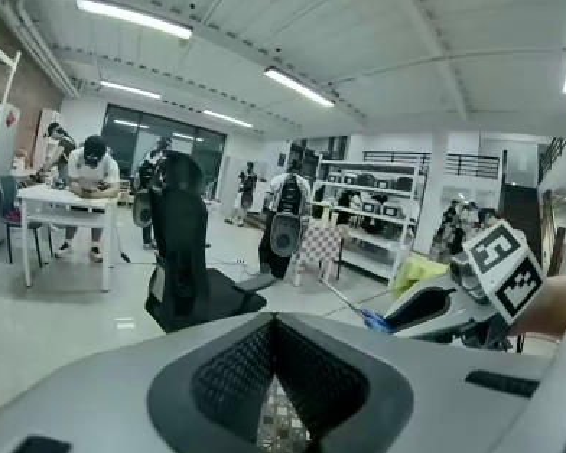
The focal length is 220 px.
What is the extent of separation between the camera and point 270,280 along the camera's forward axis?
3.525 ft

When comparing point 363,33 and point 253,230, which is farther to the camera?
point 253,230

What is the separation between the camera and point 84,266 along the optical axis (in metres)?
1.78

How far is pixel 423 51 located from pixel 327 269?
2.88m

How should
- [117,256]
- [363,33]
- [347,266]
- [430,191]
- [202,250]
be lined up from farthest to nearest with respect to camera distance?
[347,266] > [430,191] > [117,256] > [363,33] > [202,250]

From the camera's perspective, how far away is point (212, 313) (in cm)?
93.9

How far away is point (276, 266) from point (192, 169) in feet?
6.33

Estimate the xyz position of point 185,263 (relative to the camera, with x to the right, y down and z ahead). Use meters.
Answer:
(-0.409, 0.160, 0.876)

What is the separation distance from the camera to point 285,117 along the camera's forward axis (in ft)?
16.19

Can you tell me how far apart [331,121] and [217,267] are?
3.91 meters

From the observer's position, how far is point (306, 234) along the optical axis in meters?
2.52

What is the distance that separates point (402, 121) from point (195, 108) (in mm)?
4441

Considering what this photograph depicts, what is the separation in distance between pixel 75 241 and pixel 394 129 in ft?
17.23

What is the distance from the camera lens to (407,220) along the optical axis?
292.9cm

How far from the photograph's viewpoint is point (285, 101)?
3.97 metres

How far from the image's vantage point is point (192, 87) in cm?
363.2

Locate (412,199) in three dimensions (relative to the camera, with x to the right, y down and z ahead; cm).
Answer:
(187.3, -36.0, 289.4)

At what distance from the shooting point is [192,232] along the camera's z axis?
0.77 meters

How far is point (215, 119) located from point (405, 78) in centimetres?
426.4

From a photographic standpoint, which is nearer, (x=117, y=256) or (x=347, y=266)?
(x=117, y=256)

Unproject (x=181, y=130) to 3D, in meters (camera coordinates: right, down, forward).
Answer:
(-2.508, -2.334, 4.747)

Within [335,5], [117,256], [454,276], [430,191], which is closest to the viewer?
[454,276]

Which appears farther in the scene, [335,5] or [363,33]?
[363,33]
